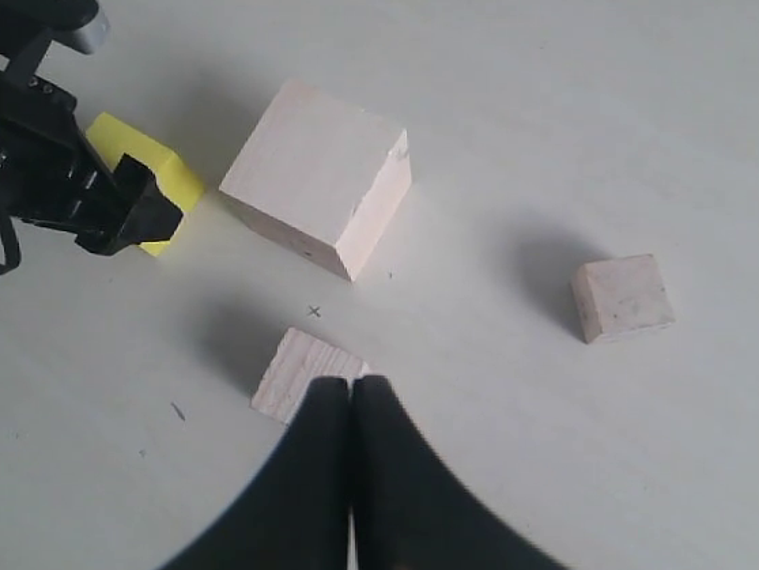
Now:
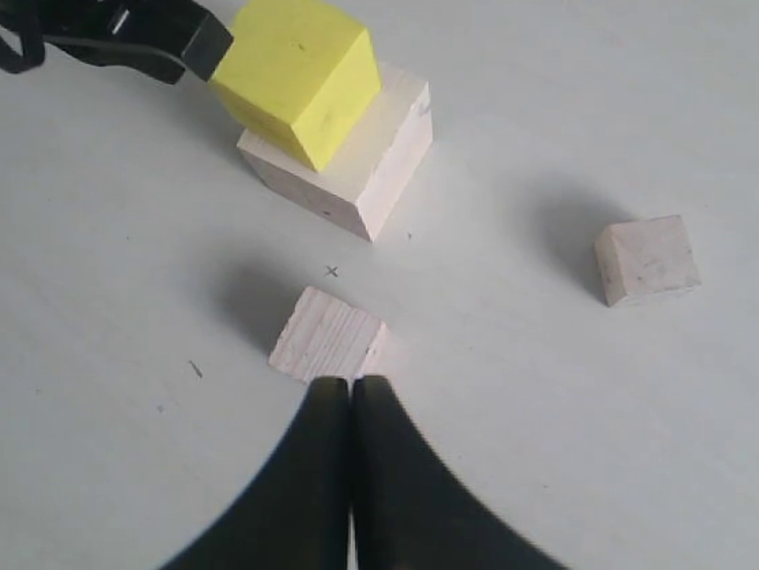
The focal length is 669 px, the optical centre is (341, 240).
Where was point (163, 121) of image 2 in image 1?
hidden
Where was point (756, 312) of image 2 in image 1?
[731, 347]
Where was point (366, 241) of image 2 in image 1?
[347, 281]
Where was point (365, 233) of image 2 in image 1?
[345, 273]
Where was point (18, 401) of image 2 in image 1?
out of view
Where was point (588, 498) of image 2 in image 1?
[572, 538]
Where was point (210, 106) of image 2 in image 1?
[193, 150]
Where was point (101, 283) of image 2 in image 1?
[83, 327]
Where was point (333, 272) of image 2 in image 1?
[316, 312]
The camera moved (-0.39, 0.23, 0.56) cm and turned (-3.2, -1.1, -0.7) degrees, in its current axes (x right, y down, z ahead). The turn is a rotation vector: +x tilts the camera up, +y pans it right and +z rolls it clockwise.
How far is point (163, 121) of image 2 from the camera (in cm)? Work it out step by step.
Match in image 1: hidden, so can't triangulate
Depth ≈ 48.1 cm
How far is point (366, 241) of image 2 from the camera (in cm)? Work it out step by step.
Match in image 1: (347, 281)
Lens distortion: small
Corrected for the turn = (347, 281) rotated by (3.2, 1.1, 0.7) degrees = (360, 244)
Shift in x = 360 - 366 = -6 px, too small to triangulate
Depth ≈ 43.1 cm
